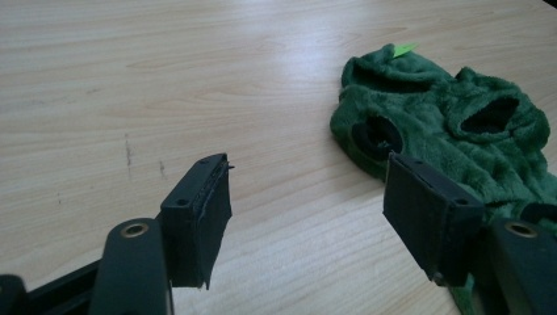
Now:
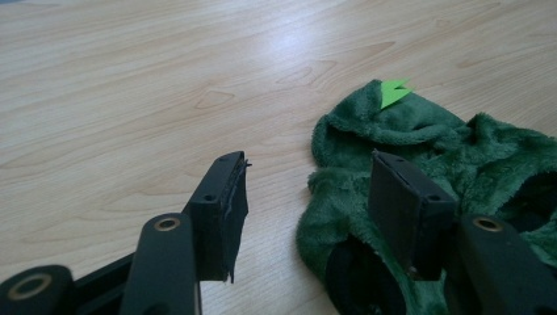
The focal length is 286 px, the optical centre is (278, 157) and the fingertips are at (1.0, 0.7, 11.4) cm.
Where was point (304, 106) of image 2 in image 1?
[335, 58]
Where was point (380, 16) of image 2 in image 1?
[396, 10]
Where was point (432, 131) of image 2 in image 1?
[429, 75]
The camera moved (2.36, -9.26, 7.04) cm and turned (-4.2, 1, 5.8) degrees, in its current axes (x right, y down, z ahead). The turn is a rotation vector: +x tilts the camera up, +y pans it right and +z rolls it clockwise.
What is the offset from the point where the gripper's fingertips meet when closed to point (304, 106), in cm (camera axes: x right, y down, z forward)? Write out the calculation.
Same point in image 1: (335, 58)
Lens distortion: small
Without the rotation = (335, 58) rotated by (4.2, -1, -5.8) degrees = (320, 29)
Parallax in y = 29 − 106 = -77 px
Pixels from centre = 29 − 157 = -128 px
Depth = (focal length × move down − pixels from centre × move ahead) / parallax = (286 × (-9.26) − (-128) × 7.04) / (-77) = (-2648.36 − (-901.12)) / (-77) = -1747.24 / (-77) = 22.7 cm
Right of the camera = (x − centre x) × depth / focal length = (304 − 278) × 22.7 / 286 = 2.1 cm
Down from the camera = (y − centre y) × depth / focal length = (106 − 157) × 22.7 / 286 = -4.0 cm
Offset = (right, down, depth) − fingertips = (2.1, -4.0, 22.7) − (1.0, 0.7, 11.4) = (1.1, -4.7, 11.3) cm
Between the fingers? no
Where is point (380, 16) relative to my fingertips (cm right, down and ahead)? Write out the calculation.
Same point in image 1: (396, 10)
Lens distortion: small
Without the rotation = (396, 10) rotated by (4.2, -1, -5.8) degrees = (378, -28)
Parallax in y = -28 − 16 = -44 px
Pixels from centre = -28 − 157 = -185 px
Depth = (focal length × move down − pixels from centre × move ahead) / parallax = (286 × (-9.26) − (-185) × 7.04) / (-44) = (-2648.36 − (-1302.4)) / (-44) = -1345.96 / (-44) = 30.6 cm
Right of the camera ≈ 11.0 cm
Down from the camera ≈ -15.3 cm
Offset = (right, down, depth) − fingertips = (11.0, -15.3, 30.6) − (1.0, 0.7, 11.4) = (10.0, -16.0, 19.2) cm
Between the fingers? no
